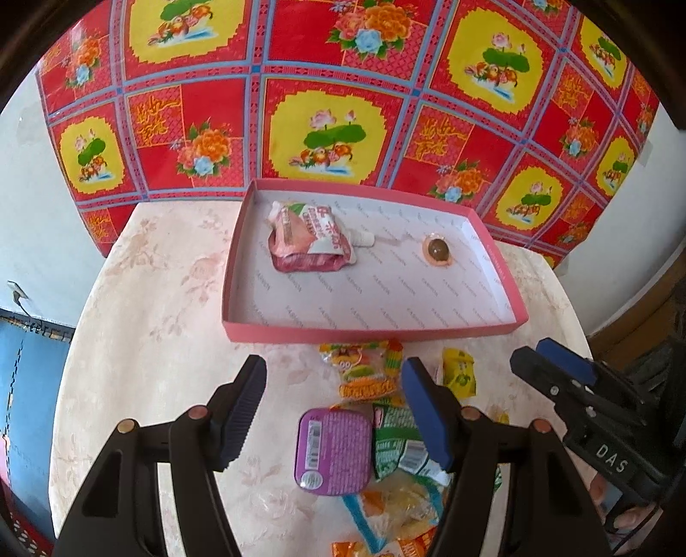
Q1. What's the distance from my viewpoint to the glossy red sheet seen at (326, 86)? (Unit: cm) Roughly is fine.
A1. 18

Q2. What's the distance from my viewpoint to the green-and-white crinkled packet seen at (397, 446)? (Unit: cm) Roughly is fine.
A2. 13

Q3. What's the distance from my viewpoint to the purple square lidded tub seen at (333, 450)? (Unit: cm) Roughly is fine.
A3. 14

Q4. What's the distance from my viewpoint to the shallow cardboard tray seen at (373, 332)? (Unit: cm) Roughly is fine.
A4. 18

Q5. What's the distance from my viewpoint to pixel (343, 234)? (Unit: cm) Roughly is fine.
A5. 24

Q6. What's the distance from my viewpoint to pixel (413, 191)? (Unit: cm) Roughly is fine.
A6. 29

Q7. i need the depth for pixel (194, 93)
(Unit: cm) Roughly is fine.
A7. 17

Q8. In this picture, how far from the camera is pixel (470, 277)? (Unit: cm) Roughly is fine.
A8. 27

